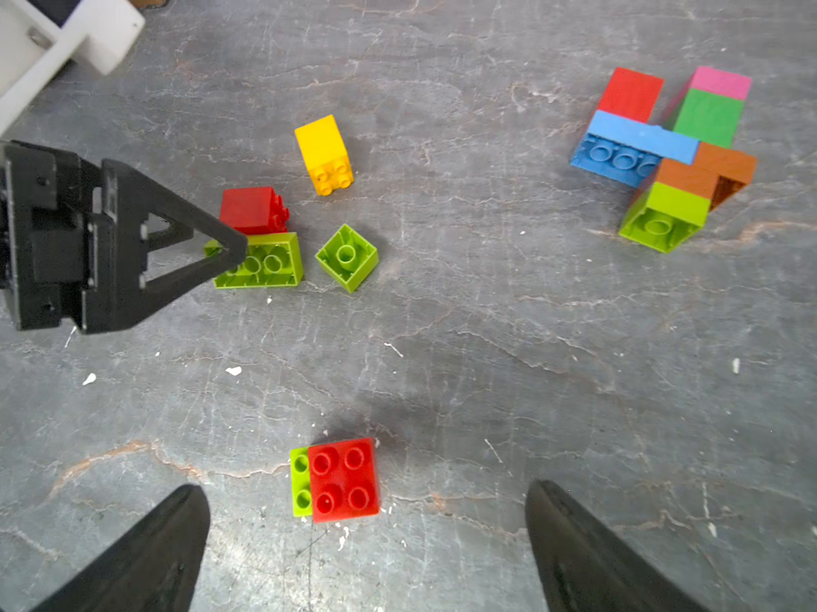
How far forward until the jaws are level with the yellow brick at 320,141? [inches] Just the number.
8.7
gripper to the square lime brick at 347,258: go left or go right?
left
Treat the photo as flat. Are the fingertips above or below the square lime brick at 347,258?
below
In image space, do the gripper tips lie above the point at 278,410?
nope
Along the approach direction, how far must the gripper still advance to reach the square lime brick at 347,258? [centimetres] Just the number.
17.4
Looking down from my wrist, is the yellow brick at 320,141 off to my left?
yep
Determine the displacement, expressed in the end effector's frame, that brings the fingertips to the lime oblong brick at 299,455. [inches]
left 1.5, down 2.5 and forward 2.7
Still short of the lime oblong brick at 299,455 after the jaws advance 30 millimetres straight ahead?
yep
